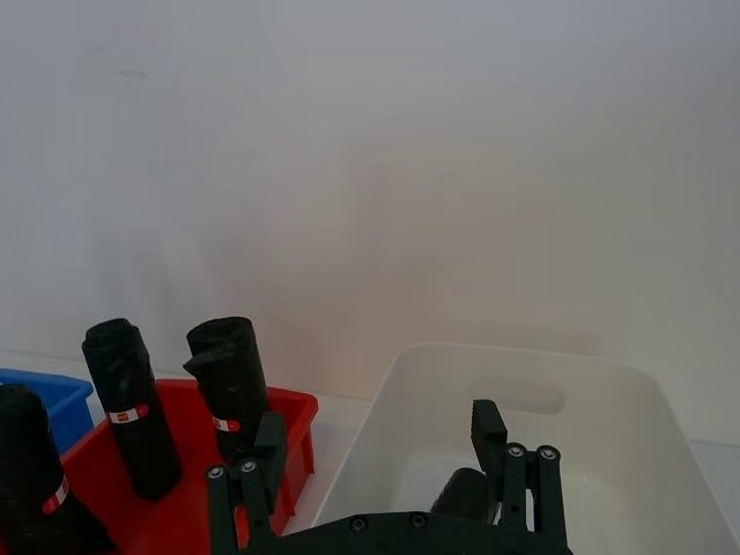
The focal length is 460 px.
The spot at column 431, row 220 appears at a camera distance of 16 in.
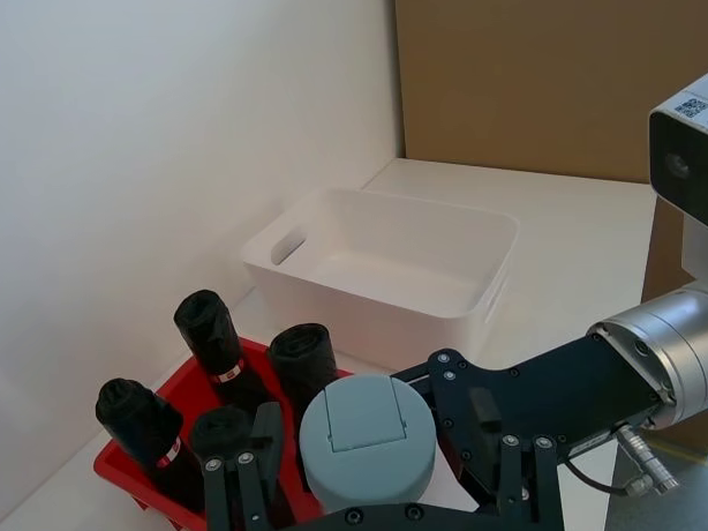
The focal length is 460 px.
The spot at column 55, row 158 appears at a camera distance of 16 in.
